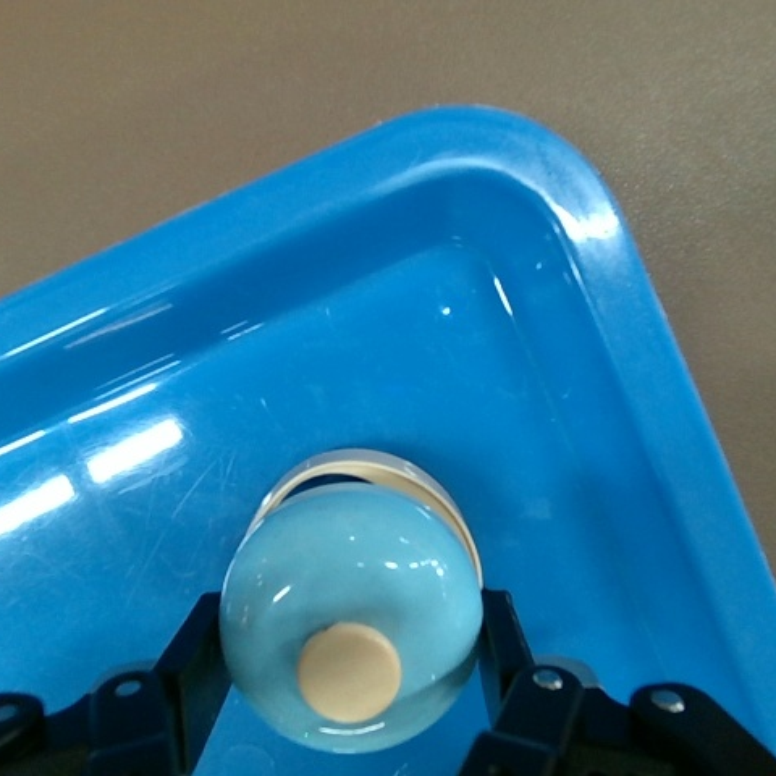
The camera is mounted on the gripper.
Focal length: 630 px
Could you tell me whether the cream button at [350, 666] would fit into a gap 3 cm wide?
yes

Estimate the distance from the camera to the tray at [429, 295]. I need it in cm. Leave out the unit.
16.0

Could you work out the distance between the tray at [429, 295] and the cream button at [350, 666] in cm? Leave out the unit.
8.9

How far is the cream button at [350, 666] from me, looking through this camera in cm? Leave out the unit.
11.7

